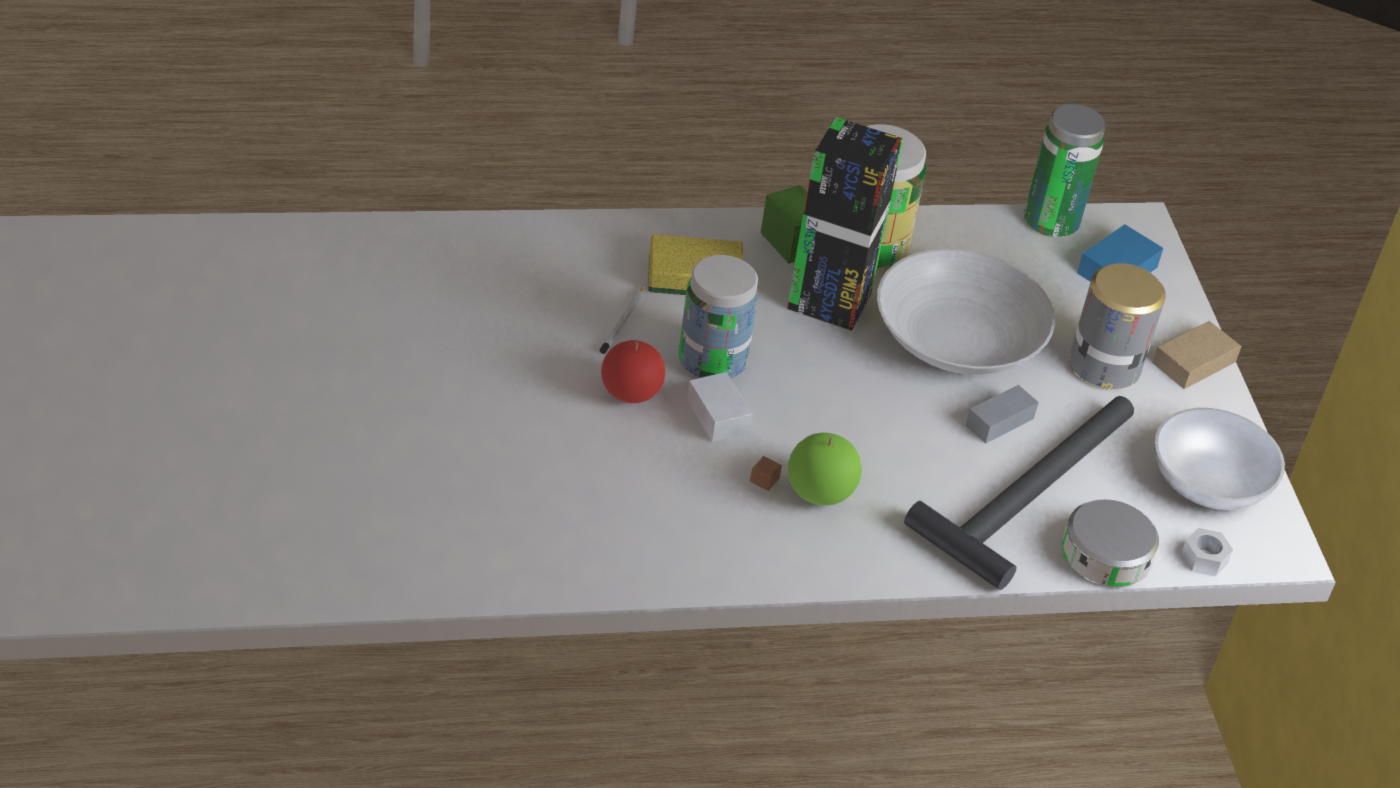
object length the jar at (718, 316) ... 0.12 metres
width across the jar at (718, 316) ... 0.07 metres
the cube at (765, 473) observed depth ... 2.13 metres
